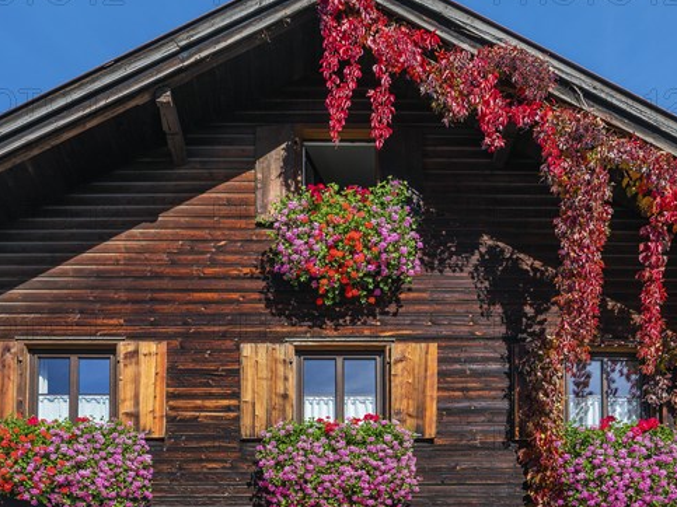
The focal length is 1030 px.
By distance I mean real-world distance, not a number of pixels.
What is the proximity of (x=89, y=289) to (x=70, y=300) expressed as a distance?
0.81 feet

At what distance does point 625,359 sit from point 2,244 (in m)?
7.65

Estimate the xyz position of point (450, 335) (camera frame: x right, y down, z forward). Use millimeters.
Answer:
(1341, 980, 12314)

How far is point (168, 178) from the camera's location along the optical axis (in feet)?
41.5

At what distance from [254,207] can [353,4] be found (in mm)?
2724

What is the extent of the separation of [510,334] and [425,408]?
1382mm

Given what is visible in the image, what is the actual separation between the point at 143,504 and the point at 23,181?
401cm

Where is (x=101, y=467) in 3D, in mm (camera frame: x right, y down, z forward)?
(-2624, 2368, 11455)

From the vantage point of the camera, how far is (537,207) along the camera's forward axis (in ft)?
41.5

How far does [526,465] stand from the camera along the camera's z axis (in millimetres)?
12016

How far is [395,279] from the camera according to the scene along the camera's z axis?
40.3 ft

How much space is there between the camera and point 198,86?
12183mm

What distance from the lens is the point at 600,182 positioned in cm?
1127

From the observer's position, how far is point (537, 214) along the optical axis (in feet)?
41.5

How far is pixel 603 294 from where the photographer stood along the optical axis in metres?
12.5

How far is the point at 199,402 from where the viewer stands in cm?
1210

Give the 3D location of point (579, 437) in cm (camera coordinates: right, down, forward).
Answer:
(271, 207, 1156)

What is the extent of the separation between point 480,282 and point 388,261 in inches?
48.4
